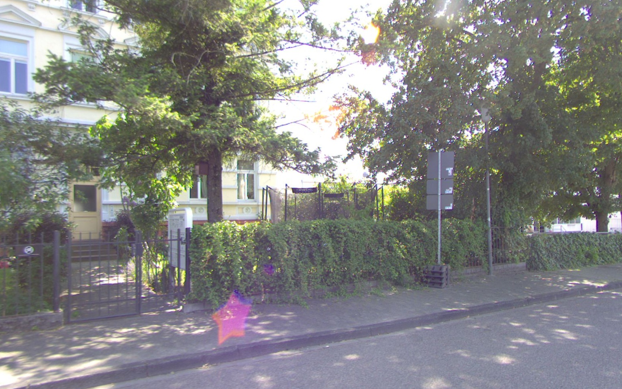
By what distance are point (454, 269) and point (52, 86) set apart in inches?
359

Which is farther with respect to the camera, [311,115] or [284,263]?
[311,115]

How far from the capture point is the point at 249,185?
20629 mm

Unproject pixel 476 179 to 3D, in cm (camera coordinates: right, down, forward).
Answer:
(476, -39, 1166)

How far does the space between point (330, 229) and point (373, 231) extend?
4.43ft

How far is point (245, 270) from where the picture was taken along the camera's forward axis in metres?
6.70

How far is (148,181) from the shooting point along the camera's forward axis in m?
11.4

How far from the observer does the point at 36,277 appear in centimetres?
714

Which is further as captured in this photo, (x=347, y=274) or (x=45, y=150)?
(x=347, y=274)

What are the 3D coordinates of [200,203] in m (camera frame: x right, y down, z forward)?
(-5.22, 0.42, 18.43)

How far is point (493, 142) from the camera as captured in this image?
1100 cm

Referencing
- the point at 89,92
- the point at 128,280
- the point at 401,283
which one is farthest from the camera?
the point at 128,280

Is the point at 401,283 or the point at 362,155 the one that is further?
the point at 362,155

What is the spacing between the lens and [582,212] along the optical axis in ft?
53.9

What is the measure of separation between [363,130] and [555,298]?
7914mm

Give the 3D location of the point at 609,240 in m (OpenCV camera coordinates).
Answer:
(10.65, 1.59, 14.58)

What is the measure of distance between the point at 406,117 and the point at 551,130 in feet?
14.6

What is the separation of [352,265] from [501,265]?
5574mm

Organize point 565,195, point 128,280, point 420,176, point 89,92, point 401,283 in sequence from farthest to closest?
point 565,195 → point 420,176 → point 128,280 → point 401,283 → point 89,92

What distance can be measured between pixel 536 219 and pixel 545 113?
839 centimetres

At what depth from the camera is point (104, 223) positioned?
52.4 feet

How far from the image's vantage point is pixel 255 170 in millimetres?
20065

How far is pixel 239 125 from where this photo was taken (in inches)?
298
